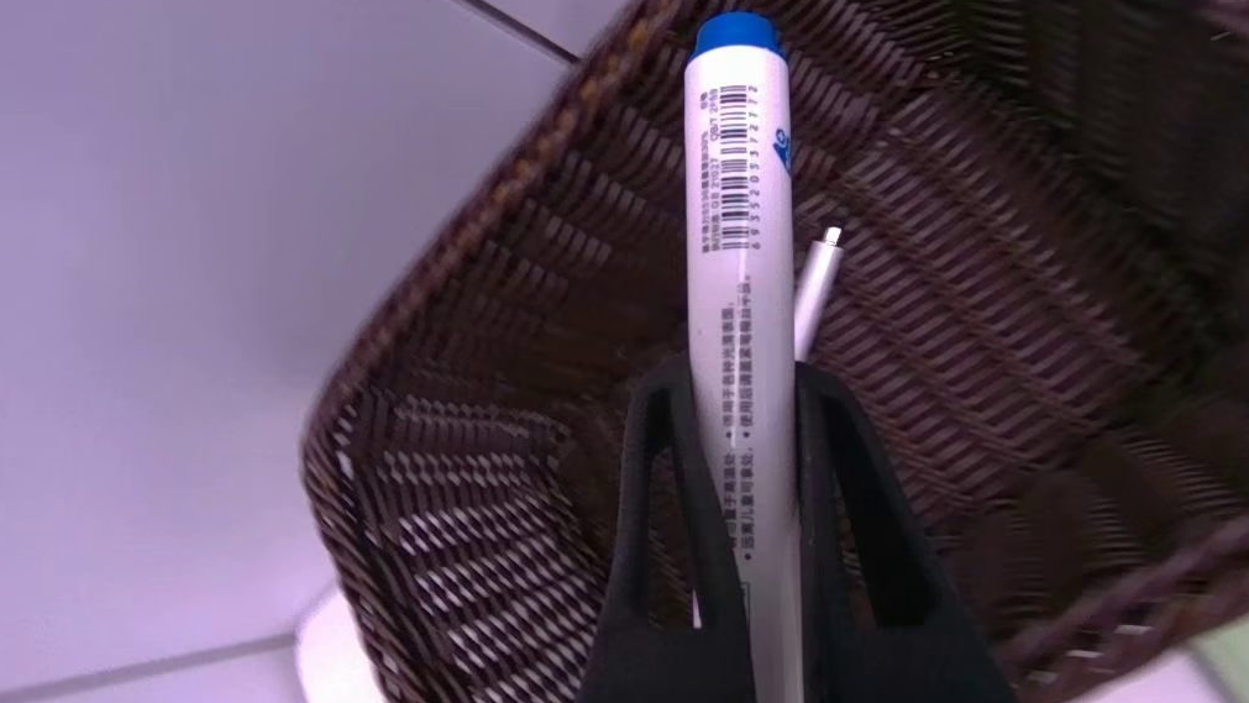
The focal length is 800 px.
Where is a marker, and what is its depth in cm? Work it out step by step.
Position in the image: (740, 272)
Edge pixels: (695, 392), (795, 390)
Apparent size = sqrt((795 - 695)**2 + (392 - 390)**2) = 100 px
True size ~ 1.4 cm
Depth = focal length * true size / apparent size = 800 * 1.4 / 100 = 11.2 cm
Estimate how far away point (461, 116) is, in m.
0.226
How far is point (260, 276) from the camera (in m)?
0.246
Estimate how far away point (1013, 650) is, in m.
0.163
